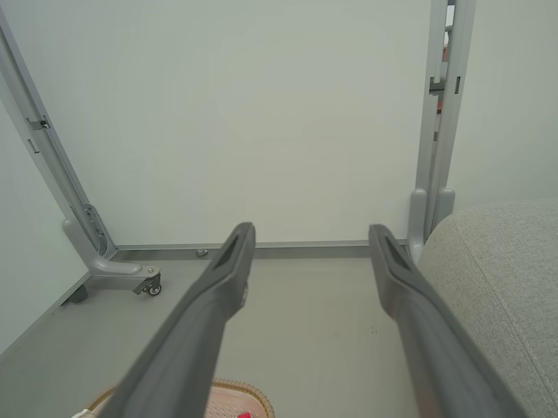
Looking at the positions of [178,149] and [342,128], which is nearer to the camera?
[342,128]

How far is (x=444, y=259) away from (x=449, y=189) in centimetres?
35.5

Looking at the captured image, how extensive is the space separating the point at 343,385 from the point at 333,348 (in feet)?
0.257

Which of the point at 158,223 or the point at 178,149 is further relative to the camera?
the point at 158,223

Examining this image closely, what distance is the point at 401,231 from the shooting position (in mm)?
740

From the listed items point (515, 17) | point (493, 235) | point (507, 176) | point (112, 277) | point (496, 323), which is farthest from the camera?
point (112, 277)

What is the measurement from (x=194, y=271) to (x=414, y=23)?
832 millimetres

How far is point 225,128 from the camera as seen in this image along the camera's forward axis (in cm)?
68.5

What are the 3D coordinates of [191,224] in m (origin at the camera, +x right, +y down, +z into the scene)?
(-0.249, 0.047, 0.845)

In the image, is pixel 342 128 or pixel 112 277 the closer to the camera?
pixel 342 128

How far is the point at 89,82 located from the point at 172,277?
0.550m

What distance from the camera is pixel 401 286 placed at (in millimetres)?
80

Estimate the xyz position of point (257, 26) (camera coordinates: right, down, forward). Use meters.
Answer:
(-0.041, -0.367, 0.569)

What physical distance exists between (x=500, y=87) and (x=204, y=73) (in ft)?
2.038

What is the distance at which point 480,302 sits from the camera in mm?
283

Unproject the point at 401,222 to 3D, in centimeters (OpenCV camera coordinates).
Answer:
(32.6, 3.7, 72.6)

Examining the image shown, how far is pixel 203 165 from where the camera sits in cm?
74.3

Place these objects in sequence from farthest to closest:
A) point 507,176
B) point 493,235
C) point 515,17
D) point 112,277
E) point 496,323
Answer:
point 112,277 > point 507,176 > point 515,17 > point 493,235 > point 496,323

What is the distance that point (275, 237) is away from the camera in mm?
820

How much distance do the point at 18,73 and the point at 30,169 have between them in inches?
9.27

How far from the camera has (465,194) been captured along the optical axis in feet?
2.138

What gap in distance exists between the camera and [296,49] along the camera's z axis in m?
0.577

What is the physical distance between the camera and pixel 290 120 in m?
0.650
